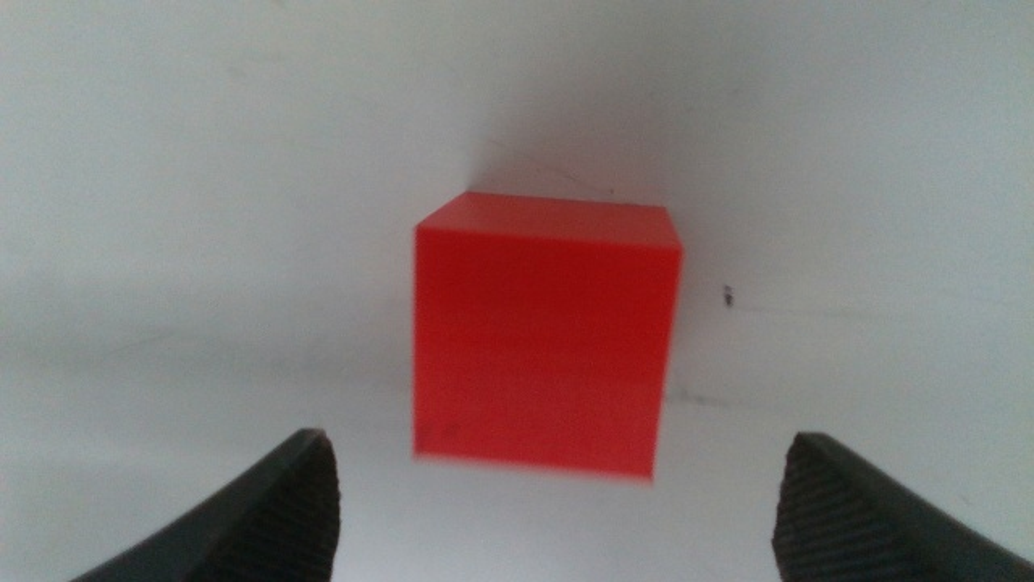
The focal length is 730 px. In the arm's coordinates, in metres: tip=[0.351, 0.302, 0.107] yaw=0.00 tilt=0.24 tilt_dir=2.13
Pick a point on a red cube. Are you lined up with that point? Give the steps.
Red cube: pixel (543, 337)
Spot straight below the gripper: (561, 443)
Gap right in the image ≈ -0.004 m
Gap up in the image ≈ 0.021 m
Image right, in the arm's axes = (cos(yaw), sin(yaw)) = (cos(0.00), sin(0.00)) = (1.000, 0.000)
Image up, in the arm's axes = (-sin(yaw), cos(yaw)) = (0.000, 1.000)
Move = gap right · image right + gap up · image up = -0.004 · (1.000, 0.000) + 0.021 · (0.000, 1.000) = (-0.004, 0.021) m
Target = tip + move = (0.351, 0.302) + (-0.004, 0.021) = (0.347, 0.323) m
Length of the move = √((-0.004)² + 0.021²) = 0.021 m
Lined up (within 0.02 m)? 0.021 ≥ 0.02, so no
